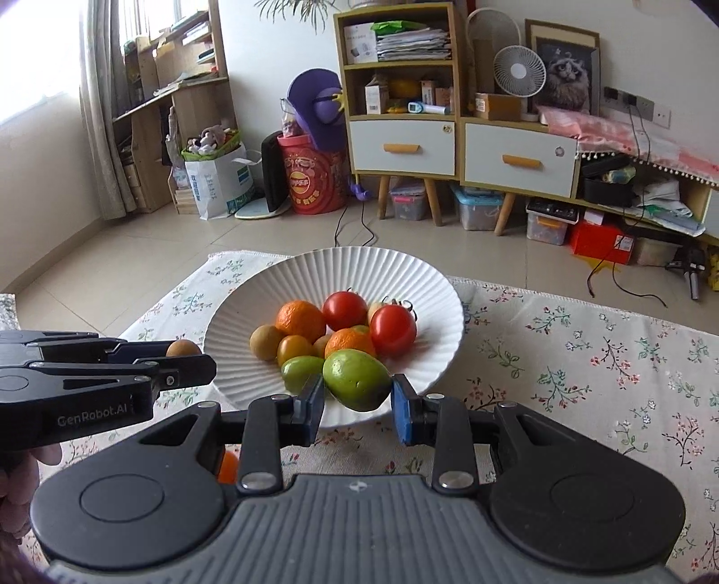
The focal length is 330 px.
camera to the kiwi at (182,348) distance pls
7 inches.

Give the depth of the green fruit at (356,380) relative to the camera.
5 inches.

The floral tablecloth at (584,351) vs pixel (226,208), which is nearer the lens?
The floral tablecloth at (584,351).

